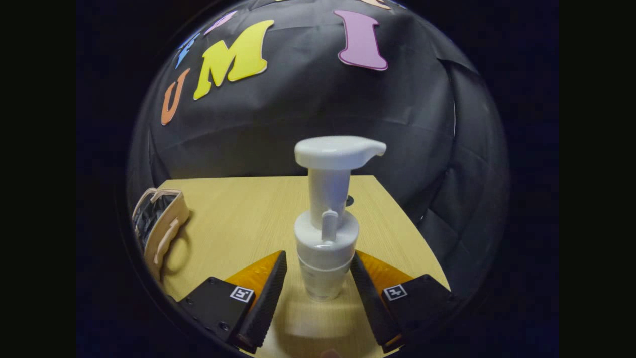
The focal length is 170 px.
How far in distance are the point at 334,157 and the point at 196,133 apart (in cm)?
73.4

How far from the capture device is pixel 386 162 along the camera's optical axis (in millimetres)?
596

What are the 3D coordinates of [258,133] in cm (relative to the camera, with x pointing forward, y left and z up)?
(54.5, 20.9, 18.7)

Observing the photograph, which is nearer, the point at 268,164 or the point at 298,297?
the point at 298,297

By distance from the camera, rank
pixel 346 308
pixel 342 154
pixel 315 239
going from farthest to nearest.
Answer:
pixel 346 308 → pixel 315 239 → pixel 342 154

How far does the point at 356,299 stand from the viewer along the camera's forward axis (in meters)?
0.159

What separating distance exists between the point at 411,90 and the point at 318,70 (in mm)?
340

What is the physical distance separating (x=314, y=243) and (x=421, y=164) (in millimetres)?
681

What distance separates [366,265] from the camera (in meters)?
0.106

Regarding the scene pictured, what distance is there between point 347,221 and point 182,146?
0.830 meters

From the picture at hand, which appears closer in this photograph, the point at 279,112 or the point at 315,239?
the point at 315,239

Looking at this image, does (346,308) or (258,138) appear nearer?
(346,308)

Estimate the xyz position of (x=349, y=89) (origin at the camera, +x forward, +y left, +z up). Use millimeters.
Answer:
(470, -105, 339)

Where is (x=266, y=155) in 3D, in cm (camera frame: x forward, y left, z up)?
(58.7, 18.9, 10.2)

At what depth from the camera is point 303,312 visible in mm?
141

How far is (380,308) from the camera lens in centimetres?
5.5

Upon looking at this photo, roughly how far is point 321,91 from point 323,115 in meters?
0.096

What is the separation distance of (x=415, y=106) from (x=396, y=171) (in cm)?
30.8

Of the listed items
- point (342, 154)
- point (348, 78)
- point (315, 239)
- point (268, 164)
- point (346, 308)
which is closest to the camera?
point (342, 154)

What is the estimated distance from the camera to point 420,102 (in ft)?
1.564

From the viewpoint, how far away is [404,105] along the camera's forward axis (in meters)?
0.488

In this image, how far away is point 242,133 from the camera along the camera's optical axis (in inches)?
21.40

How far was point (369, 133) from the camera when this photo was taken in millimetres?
546
